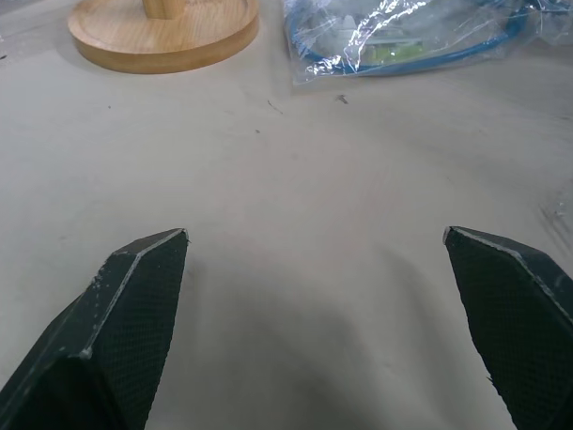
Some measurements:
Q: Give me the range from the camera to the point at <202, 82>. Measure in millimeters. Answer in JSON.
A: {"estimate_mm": 212}
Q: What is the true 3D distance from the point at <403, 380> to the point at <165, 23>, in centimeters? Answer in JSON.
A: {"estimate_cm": 24.5}
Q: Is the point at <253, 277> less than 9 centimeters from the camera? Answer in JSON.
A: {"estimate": false}
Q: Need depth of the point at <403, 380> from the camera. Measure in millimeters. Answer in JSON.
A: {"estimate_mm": 100}
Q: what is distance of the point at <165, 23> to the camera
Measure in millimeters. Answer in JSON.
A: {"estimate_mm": 240}
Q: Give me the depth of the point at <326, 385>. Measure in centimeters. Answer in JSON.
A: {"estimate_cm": 10.0}
